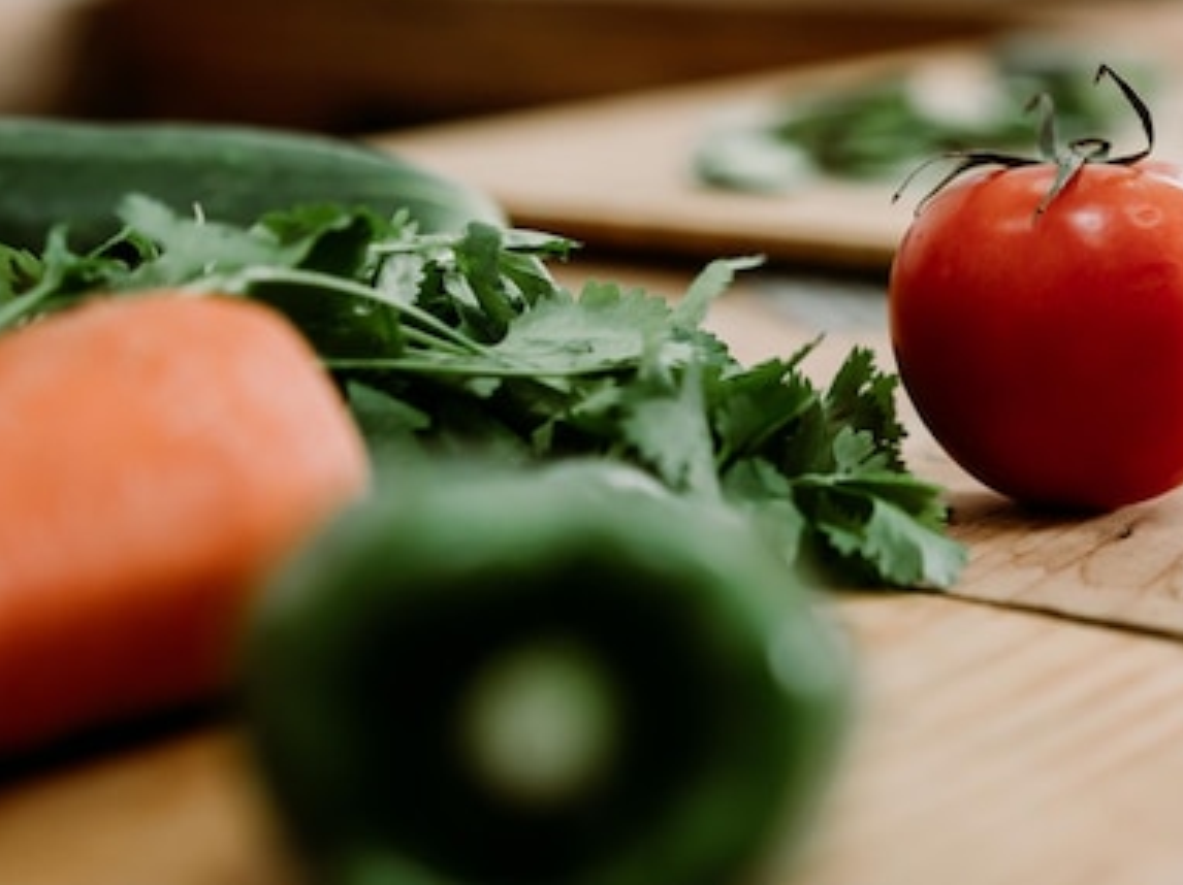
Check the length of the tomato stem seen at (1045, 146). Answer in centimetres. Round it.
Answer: around 5 cm
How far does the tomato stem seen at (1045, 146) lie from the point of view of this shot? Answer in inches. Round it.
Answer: around 27 in
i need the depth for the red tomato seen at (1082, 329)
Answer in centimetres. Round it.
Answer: around 68 cm
